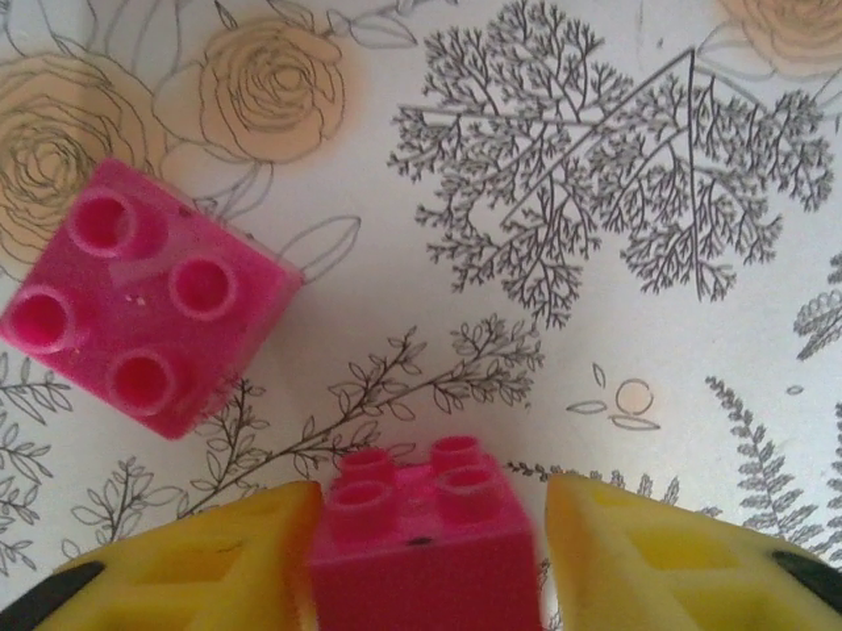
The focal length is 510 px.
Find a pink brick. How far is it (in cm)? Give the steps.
Location: (145, 303)
Opposite edges: (93, 393), (203, 216)
Span in the image = sqrt((203 - 93)^2 + (393 - 216)^2) = 208 px
Real span ≈ 3.1 cm
Depth = focal length * real span / span in the image = 510 * 3.1 / 208 = 7.6 cm
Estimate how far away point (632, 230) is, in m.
0.099
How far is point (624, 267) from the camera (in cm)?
9.9
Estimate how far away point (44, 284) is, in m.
0.074
